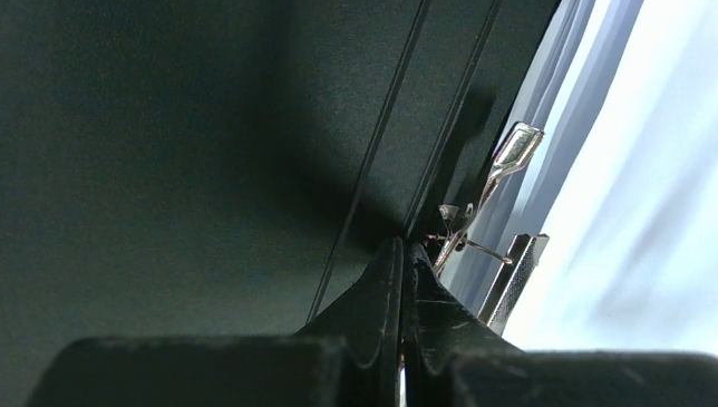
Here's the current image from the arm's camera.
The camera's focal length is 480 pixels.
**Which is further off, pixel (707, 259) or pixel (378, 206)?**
pixel (707, 259)

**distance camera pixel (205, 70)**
0.108m

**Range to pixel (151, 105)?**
0.108m

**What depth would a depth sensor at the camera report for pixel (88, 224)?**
0.116m

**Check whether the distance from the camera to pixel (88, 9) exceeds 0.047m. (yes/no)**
yes

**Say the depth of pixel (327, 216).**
0.138m

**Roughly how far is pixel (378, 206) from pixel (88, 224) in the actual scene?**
0.074m

